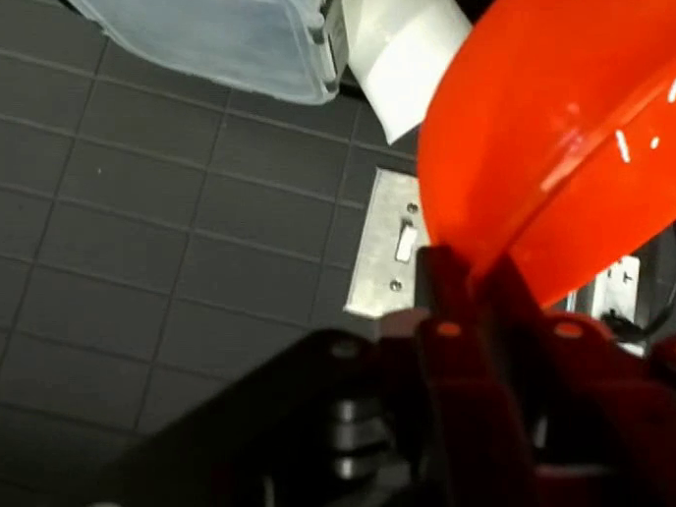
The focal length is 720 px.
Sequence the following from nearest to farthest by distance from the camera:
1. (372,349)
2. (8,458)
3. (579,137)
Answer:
(372,349) → (579,137) → (8,458)

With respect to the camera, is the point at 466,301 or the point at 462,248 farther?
the point at 462,248

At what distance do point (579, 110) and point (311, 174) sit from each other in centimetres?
39.6

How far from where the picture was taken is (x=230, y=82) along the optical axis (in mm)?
457

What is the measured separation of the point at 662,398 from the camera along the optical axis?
0.10 m

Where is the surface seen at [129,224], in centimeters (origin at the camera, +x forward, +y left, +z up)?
(51.6, 15.0, 2.1)

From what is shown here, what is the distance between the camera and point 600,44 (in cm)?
14.8

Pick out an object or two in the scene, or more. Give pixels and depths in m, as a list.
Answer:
- white mug [404,43]: 0.441 m
- bowl [621,81]: 0.145 m

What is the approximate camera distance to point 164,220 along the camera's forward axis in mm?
520

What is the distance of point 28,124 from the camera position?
51.2 centimetres

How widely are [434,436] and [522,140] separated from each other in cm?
8.4

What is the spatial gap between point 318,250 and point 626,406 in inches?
17.24

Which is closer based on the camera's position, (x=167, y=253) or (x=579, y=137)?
(x=579, y=137)

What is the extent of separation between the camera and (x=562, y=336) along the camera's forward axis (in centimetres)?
12.6

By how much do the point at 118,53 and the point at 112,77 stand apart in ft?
0.06

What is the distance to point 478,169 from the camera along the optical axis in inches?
6.45

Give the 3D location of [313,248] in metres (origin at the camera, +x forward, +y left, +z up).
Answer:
(0.533, 0.018, 0.004)

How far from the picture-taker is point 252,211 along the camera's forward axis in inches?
20.82
